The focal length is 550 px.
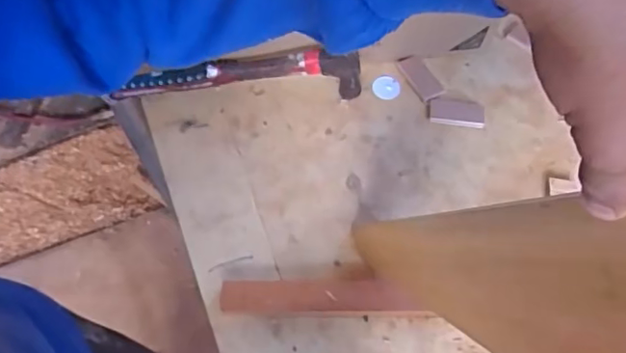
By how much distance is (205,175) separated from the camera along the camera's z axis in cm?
64.0

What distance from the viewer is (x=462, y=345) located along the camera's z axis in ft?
1.850

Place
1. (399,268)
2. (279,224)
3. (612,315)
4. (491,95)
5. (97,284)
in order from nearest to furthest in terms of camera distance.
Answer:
(612,315), (399,268), (279,224), (491,95), (97,284)

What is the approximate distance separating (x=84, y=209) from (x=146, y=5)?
1411 millimetres

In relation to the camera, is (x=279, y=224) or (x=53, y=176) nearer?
(x=279, y=224)

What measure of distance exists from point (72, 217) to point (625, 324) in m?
1.489

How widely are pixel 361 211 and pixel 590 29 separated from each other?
0.483 m

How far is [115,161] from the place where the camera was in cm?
157.3

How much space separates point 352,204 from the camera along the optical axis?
2.076 ft

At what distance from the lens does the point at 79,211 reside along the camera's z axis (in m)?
1.508

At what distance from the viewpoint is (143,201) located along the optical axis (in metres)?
1.524

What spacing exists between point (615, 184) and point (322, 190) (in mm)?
455

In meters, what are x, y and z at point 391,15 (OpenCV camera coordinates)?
(0.029, -0.059, 0.203)

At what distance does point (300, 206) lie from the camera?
2.076ft

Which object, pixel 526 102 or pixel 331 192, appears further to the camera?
pixel 526 102

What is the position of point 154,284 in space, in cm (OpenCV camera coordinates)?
(-41.2, 27.9, 142.2)

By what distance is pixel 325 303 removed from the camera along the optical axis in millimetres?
559

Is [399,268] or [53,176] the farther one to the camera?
[53,176]

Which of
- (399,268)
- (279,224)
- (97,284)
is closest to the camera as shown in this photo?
(399,268)

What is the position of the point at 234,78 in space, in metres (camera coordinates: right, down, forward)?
(-0.096, -0.120, 0.672)

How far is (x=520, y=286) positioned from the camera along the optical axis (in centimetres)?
31.2

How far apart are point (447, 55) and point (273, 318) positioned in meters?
0.418
